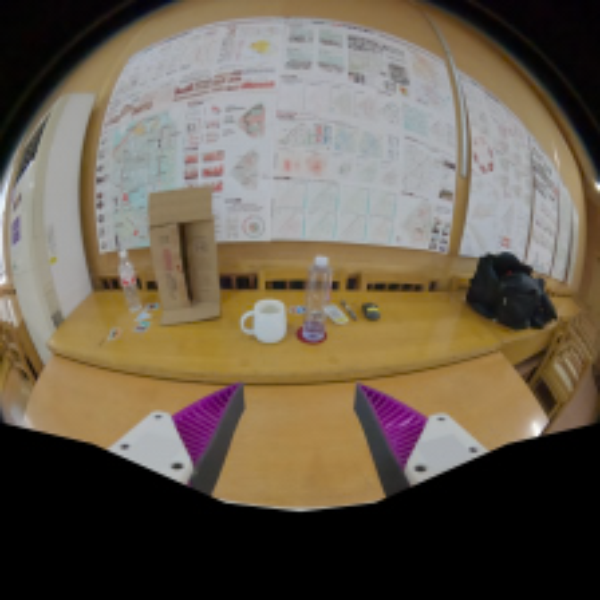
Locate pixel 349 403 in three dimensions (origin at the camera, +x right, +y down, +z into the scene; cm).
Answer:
(11.8, 25.0, 51.6)

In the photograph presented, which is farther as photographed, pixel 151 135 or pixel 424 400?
pixel 151 135

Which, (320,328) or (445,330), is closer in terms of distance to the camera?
(320,328)

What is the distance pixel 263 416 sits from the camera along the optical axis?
0.474m

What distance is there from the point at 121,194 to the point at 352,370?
1097 millimetres

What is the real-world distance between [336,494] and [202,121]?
3.780 ft

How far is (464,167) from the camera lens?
0.756 m

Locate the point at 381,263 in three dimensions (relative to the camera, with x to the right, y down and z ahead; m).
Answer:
(0.357, -0.155, 0.981)

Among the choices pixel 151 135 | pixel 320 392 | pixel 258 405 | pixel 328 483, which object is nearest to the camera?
pixel 328 483

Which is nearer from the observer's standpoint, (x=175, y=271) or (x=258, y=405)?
(x=258, y=405)

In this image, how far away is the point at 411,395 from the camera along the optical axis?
0.531m

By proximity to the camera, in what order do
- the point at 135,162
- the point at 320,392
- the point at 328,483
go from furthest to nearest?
the point at 135,162 > the point at 320,392 > the point at 328,483

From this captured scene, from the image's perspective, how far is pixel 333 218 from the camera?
854 millimetres

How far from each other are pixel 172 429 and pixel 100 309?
98.2 cm

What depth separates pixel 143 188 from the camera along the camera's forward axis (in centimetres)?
70.5

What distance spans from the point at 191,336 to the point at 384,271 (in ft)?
2.646

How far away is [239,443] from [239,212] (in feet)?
2.428

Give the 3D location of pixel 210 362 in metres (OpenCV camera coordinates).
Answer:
(-0.226, 0.161, 0.545)

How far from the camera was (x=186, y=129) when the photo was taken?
0.626 meters

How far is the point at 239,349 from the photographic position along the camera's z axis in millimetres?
602

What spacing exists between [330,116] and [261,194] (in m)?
0.408

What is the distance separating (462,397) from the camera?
1.646ft

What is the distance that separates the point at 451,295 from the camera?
0.987m
